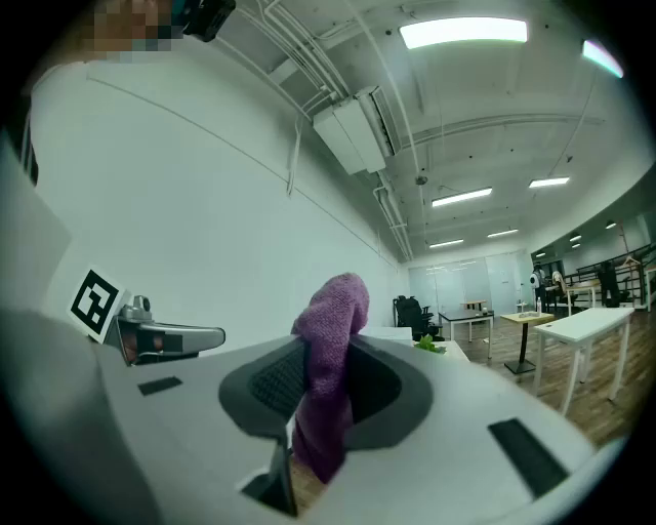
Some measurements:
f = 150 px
hey which is further back, pixel column 456, row 336 or the purple cloth located at column 328, row 360

pixel column 456, row 336

What's the distance to pixel column 392, row 186 from the camera position (m)?

~2.454 m

Tell me: pixel column 240, row 192 or pixel column 318, row 357, which is nearer the camera?

pixel column 318, row 357

Find how much deeper pixel column 433, row 349 is than pixel column 330, row 300 in this image. In m, please.

~0.595 m

What is the distance between the camera and pixel column 415, row 291 (m)?

~5.567 m

I'd like to know the distance between the purple cloth located at column 328, row 360 and pixel column 330, row 300. In m, please.

~0.037 m

